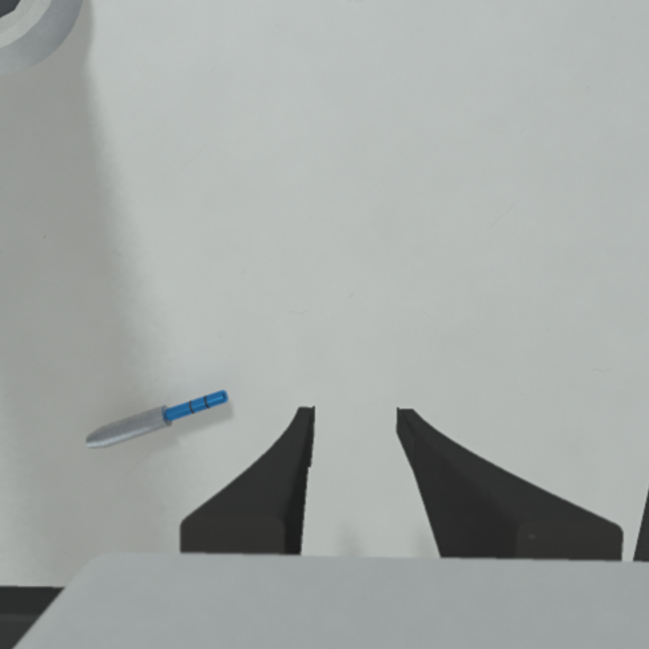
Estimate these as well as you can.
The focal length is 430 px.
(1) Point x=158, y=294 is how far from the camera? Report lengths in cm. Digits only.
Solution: 21.0
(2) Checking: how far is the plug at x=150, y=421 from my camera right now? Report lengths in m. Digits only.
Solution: 0.203
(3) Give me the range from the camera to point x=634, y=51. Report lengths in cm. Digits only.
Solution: 20.3
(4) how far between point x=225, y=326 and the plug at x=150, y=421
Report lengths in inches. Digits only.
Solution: 2.2
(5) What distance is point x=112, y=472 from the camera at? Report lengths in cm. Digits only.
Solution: 21.5
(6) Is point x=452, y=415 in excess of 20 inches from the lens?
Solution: No.
